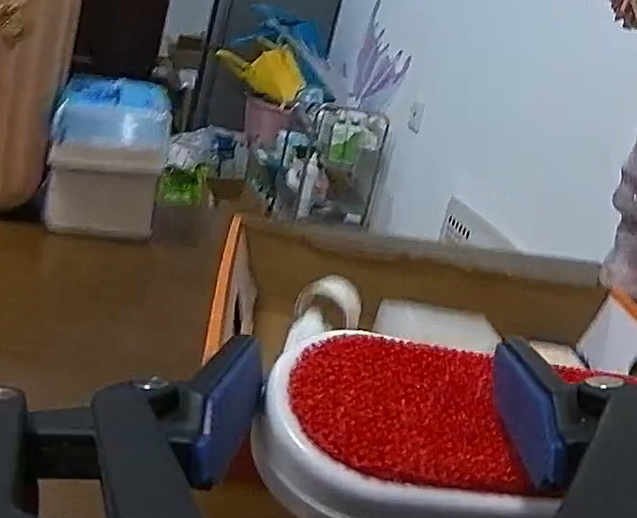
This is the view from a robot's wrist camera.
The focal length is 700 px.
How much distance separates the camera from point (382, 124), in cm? 224.3
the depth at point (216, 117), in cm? 324.1
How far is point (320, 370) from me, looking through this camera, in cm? 14.7
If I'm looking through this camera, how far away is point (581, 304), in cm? 57.4
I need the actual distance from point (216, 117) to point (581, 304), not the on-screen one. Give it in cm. 284.7
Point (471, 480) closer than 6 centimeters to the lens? No.
